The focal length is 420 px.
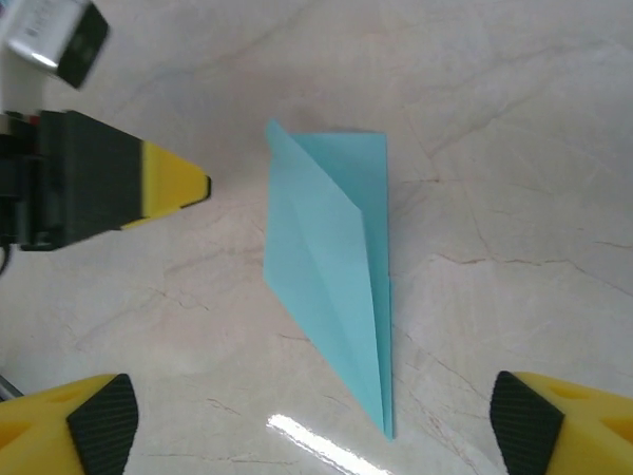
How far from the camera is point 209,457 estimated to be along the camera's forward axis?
0.293 meters

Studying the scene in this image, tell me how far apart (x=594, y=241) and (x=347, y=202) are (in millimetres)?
134

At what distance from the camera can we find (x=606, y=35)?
0.225m

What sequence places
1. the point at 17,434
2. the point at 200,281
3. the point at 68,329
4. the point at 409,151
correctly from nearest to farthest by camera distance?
the point at 17,434 → the point at 409,151 → the point at 200,281 → the point at 68,329

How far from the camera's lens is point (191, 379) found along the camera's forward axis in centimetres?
31.5

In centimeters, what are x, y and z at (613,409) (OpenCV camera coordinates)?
(5.1, 3.0, 7.2)

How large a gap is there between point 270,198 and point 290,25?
0.481 feet

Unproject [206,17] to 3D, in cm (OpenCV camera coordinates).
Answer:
(-10.6, -21.1, 39.2)

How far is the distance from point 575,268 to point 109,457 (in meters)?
0.218

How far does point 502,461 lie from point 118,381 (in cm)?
20.1

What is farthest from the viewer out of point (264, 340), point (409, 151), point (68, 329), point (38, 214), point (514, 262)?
point (68, 329)

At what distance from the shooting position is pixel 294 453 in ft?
0.863

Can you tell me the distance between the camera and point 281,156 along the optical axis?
12.07 inches

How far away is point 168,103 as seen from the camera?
394 mm

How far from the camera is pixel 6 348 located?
44.5cm

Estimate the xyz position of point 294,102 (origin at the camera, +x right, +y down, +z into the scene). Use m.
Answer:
(-0.017, -0.104, 0.319)

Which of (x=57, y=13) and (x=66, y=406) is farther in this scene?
(x=57, y=13)

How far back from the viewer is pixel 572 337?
206 mm

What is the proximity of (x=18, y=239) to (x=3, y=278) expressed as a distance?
0.380 m

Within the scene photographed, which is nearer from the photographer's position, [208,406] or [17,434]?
[17,434]

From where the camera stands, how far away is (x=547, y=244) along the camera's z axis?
0.220 metres

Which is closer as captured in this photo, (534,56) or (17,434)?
(17,434)

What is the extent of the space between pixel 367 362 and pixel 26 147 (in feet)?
0.703
